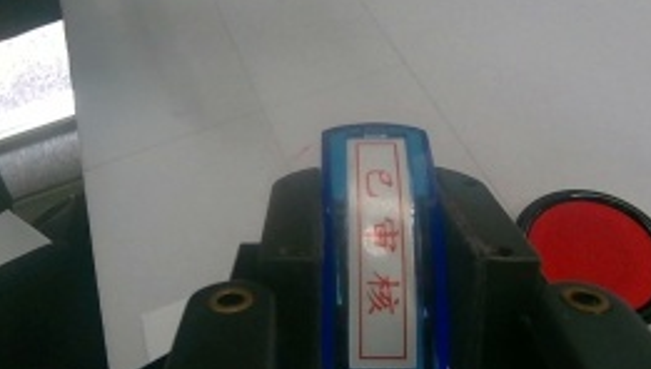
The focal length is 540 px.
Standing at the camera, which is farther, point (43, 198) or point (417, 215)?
point (43, 198)

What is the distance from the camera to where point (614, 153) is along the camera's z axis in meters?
0.281

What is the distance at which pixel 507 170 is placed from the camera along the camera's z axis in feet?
0.918

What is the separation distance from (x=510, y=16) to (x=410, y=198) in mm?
300

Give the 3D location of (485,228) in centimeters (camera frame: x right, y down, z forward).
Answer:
(2.4, 0.7, 8.2)

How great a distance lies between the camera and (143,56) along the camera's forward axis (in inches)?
14.15

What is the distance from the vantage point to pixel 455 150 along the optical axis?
29.1 centimetres

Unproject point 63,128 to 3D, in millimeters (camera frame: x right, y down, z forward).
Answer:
(-653, -140, 1348)

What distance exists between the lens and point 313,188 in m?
0.101

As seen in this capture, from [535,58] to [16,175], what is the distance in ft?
4.209

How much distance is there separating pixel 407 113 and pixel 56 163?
46.95 inches

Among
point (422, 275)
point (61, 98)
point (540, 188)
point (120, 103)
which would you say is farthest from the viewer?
point (61, 98)

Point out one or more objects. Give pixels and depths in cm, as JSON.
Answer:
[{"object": "blue stamp", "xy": [385, 260], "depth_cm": 8.7}]

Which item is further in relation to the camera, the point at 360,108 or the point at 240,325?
the point at 360,108

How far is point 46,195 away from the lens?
48.45 inches

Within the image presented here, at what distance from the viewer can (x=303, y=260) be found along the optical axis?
0.076 m

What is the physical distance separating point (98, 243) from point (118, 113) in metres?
0.091

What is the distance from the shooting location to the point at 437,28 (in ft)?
1.143
